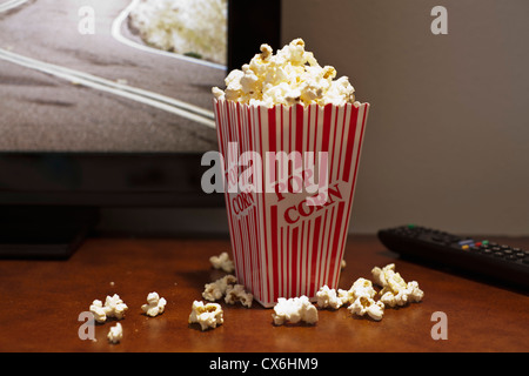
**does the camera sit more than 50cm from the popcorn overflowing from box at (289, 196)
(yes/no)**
yes

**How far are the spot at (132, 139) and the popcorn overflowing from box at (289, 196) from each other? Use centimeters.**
29.8cm

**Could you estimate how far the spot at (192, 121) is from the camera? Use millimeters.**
990mm

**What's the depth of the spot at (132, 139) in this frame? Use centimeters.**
99.0cm

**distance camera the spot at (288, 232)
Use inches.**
30.4in

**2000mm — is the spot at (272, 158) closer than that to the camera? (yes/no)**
yes

